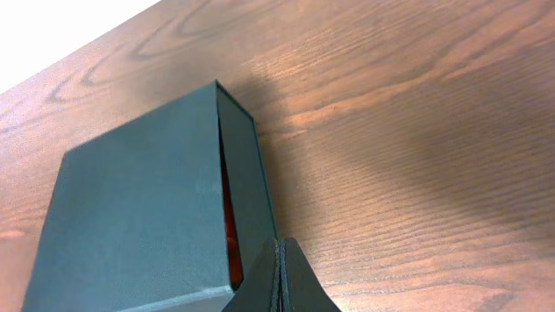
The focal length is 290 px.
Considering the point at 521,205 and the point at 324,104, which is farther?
the point at 324,104

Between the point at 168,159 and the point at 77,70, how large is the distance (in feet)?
1.423

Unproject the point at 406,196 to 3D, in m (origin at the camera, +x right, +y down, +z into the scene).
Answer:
(0.113, 0.036, 0.248)

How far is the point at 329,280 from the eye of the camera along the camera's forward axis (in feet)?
0.816

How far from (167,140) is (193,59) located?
0.210 metres

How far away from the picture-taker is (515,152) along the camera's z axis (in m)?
0.229

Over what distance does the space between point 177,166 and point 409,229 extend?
20.0 cm

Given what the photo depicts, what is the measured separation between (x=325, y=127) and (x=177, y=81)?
23.8 cm

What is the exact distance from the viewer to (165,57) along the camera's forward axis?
439 mm

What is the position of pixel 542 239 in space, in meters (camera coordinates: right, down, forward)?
(0.192, 0.061, 0.205)

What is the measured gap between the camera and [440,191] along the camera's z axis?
0.240 m

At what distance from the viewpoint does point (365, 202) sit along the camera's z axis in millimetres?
259

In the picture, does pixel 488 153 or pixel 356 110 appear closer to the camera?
pixel 488 153

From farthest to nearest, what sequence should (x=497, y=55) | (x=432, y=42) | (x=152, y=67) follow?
(x=152, y=67) > (x=432, y=42) > (x=497, y=55)

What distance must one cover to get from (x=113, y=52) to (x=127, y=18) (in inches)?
3.03

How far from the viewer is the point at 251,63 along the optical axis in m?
0.368

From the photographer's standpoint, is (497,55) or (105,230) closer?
(105,230)

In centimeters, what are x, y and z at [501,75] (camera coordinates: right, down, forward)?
(20.0, -7.2, 25.3)

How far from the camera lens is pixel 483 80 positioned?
25.7 centimetres

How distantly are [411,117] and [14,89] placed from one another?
76.4cm

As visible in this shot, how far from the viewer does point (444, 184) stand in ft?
0.789

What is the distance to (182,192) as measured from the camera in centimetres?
21.6

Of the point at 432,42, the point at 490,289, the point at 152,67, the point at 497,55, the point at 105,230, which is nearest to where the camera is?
the point at 490,289
